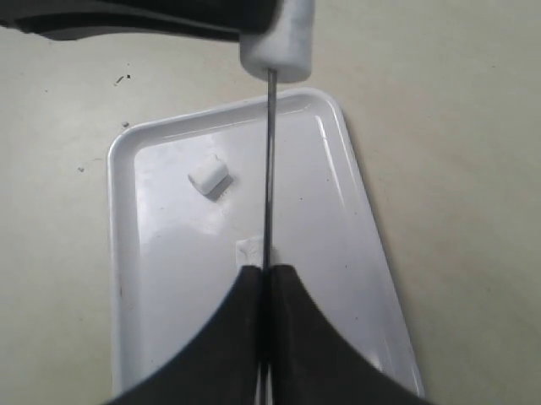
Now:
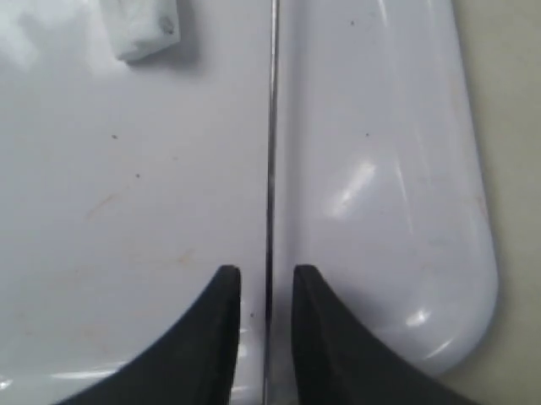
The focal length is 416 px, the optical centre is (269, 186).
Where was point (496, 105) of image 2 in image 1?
[416, 304]
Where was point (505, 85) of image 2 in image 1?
[419, 295]
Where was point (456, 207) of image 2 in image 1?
[403, 353]
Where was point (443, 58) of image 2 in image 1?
[388, 284]
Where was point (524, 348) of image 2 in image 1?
out of view
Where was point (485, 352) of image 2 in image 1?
out of view
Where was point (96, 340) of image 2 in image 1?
out of view
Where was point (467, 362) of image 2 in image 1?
out of view
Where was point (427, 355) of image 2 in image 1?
out of view
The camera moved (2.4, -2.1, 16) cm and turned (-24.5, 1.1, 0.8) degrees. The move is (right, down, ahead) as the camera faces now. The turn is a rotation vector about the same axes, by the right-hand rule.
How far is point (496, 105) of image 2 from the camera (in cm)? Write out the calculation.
In image 1: (416, 304)
Lens distortion: small
Corrected for the turn = (416, 304) rotated by (24.5, -1.1, -0.8) degrees = (404, 120)
Parallax in x = 404 − 496 = -92 px
Pixels from centre = 404 − 269 = 135 px
Depth = (focal length × move right − pixels from centre × move ahead) ÷ parallax = (416 × 2.4 − 135 × 16) ÷ (-92) = (998.4 − 2160) ÷ (-92) = -1161.6 ÷ (-92) = 12.6 cm
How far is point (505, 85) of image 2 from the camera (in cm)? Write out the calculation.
In image 1: (419, 295)
Lens distortion: small
Corrected for the turn = (419, 295) rotated by (24.5, -1.1, -0.8) degrees = (408, 112)
Parallax in x = 408 − 505 = -97 px
Pixels from centre = 408 − 269 = 139 px
Depth = (focal length × move right − pixels from centre × move ahead) ÷ parallax = (416 × 2.4 − 139 × 16) ÷ (-97) = (998.4 − 2224) ÷ (-97) = -1225.6 ÷ (-97) = 12.6 cm
